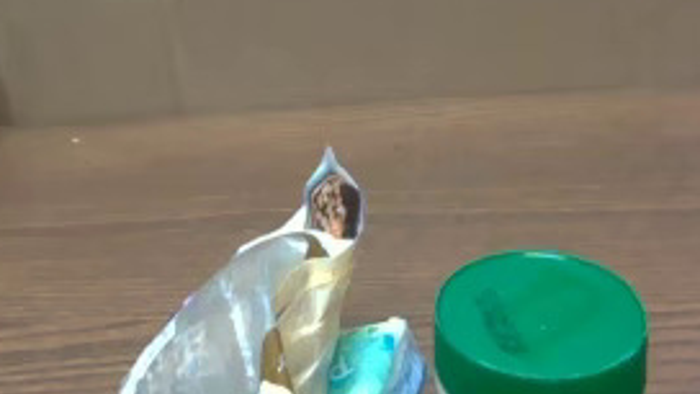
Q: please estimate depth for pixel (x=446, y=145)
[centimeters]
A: 56.7 cm
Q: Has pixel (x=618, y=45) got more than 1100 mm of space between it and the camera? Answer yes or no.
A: No
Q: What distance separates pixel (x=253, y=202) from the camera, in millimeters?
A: 520 mm
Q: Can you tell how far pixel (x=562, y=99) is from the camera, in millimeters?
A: 618 mm
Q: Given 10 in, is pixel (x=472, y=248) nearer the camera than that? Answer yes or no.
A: No
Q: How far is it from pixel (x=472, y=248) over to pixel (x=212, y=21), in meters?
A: 0.278 m
